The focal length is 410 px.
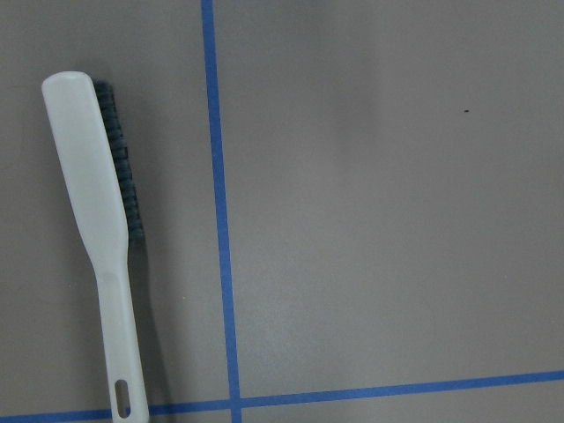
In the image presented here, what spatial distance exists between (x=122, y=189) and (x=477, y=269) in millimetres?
339

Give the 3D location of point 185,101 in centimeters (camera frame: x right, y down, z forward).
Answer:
(-8.7, -9.6, 36.2)

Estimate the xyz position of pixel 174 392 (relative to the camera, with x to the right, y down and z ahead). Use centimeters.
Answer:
(-10.4, 17.5, 39.1)

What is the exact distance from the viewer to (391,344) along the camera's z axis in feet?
1.299

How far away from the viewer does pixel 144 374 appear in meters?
0.387

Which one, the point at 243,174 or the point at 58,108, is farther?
the point at 243,174

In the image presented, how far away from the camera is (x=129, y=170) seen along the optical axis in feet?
1.195

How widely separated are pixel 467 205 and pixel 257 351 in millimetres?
242

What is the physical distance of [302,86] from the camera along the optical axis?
366mm

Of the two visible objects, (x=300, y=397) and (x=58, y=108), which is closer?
(x=58, y=108)

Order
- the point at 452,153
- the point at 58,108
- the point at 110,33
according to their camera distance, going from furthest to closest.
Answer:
1. the point at 452,153
2. the point at 110,33
3. the point at 58,108

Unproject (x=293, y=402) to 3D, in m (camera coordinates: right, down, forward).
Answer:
(0.011, 0.188, 0.398)

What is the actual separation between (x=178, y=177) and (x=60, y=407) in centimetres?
24.8

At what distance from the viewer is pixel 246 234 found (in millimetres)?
378

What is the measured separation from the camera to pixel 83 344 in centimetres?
38.1

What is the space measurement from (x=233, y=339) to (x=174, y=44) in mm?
274

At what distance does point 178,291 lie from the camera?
0.380 m

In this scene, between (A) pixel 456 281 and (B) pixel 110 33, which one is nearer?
(B) pixel 110 33

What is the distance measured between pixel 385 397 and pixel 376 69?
1.029ft

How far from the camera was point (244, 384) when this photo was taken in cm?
39.3

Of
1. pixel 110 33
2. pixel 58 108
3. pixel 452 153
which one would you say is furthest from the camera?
pixel 452 153

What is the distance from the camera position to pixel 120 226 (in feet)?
1.056

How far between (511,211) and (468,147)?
0.075m
